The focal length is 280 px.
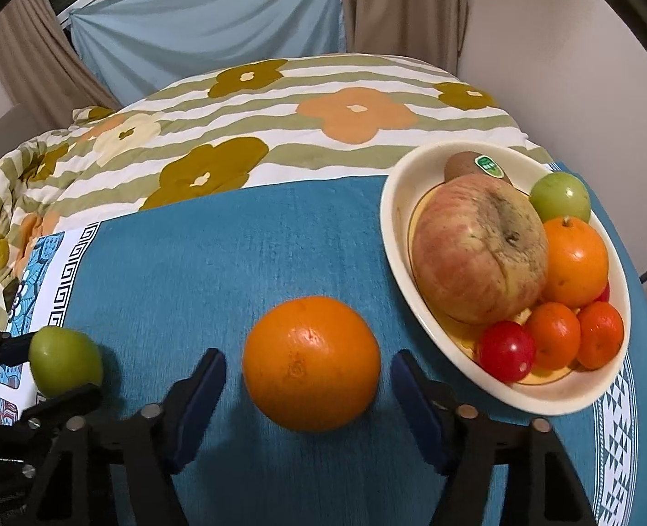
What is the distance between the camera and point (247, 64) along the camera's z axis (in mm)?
841

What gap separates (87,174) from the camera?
1.987 feet

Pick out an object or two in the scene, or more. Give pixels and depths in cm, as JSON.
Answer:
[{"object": "smooth orange", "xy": [312, 364], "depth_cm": 9.5}]

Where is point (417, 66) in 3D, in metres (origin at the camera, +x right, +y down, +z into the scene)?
(0.363, -0.749, 0.830)

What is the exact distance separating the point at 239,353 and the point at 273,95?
2.542 feet

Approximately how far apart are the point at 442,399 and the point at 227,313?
12.4 cm

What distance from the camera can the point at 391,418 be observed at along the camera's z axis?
119 mm

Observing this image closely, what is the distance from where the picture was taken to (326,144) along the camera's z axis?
0.551m

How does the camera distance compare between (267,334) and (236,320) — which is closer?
(267,334)

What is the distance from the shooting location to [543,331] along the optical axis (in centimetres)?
10.4

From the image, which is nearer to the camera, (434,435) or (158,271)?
(434,435)

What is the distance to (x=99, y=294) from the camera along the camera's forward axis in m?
0.166

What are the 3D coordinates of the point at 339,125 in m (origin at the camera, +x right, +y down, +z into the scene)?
(0.039, -0.314, 0.587)

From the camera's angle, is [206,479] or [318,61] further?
[318,61]

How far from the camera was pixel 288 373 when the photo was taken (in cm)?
9.4

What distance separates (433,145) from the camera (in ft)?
0.591

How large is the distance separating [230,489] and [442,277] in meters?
0.142

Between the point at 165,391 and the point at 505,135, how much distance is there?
2.557 feet
